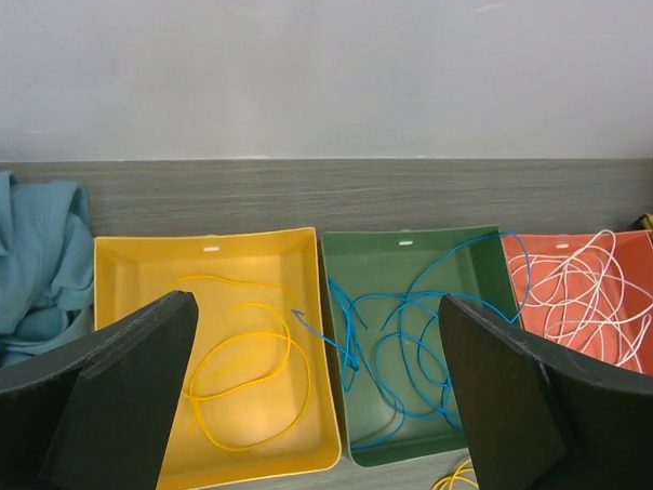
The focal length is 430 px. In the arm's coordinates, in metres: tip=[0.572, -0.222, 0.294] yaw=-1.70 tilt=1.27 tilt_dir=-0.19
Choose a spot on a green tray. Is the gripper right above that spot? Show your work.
Green tray: at (367, 262)
Where the gripper would land: (262, 377)
Offset right in the image ~ 0.103 m
Offset up in the image ~ 0.117 m
Image right, in the arm's axes = (cos(yaw), sin(yaw)) = (cos(-1.70), sin(-1.70)) = (-0.129, -0.992)
Image up, in the arm's axes = (-sin(yaw), cos(yaw)) = (0.992, -0.129)
Move = offset right * image right + offset up * image up = 0.103 * (-0.129, -0.992) + 0.117 * (0.992, -0.129) = (0.103, -0.117) m
Goal = tip + move = (0.572, -0.222) + (0.103, -0.117) = (0.675, -0.339) m
Distance to move = sqrt(0.103**2 + (-0.117)**2) = 0.156 m
Lined up (within 0.02 m)? 0.156 >= 0.02, so no
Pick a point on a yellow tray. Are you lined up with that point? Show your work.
Yellow tray: at (136, 269)
Where the gripper would land: (262, 377)
Offset right in the image ~ -0.122 m
Offset up in the image ~ 0.093 m
Image right, in the arm's axes = (cos(yaw), sin(yaw)) = (cos(-1.70), sin(-1.70)) = (-0.129, -0.992)
Image up, in the arm's axes = (-sin(yaw), cos(yaw)) = (0.992, -0.129)
Move = offset right * image right + offset up * image up = -0.122 * (-0.129, -0.992) + 0.093 * (0.992, -0.129) = (0.108, 0.109) m
Goal = tip + move = (0.572, -0.222) + (0.108, 0.109) = (0.680, -0.113) m
Distance to move = sqrt(0.108**2 + 0.109**2) = 0.153 m
Lined up (within 0.02 m)? 0.153 >= 0.02, so no
